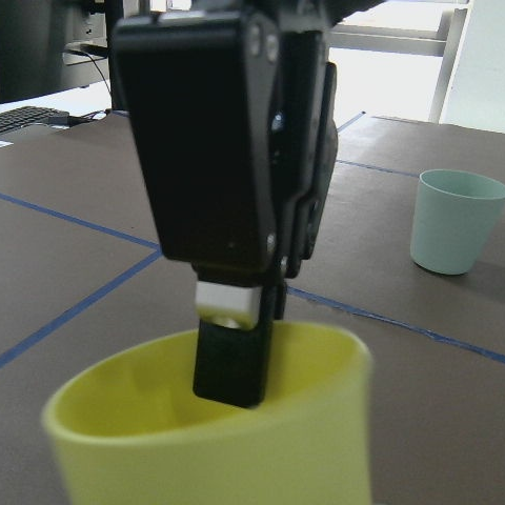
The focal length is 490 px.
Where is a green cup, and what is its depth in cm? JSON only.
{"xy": [458, 204], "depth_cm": 42.2}
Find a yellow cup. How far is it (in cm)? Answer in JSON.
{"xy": [138, 441], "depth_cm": 9.6}
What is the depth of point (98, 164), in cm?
70.3
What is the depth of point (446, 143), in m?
0.892
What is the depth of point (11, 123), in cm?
113.9
